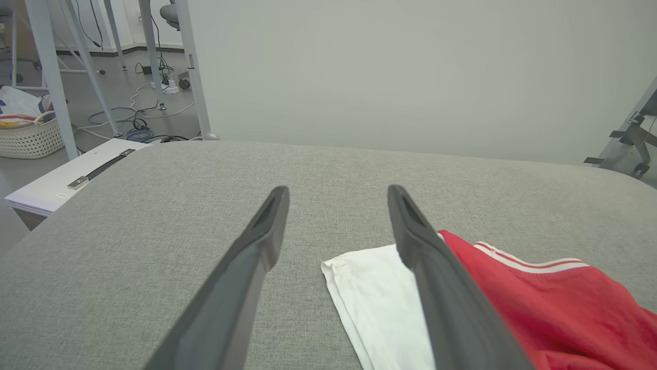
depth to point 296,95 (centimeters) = 65.5
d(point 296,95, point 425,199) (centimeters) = 44.8
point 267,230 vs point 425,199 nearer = point 267,230
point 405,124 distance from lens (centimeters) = 69.1
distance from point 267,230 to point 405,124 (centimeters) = 67.4
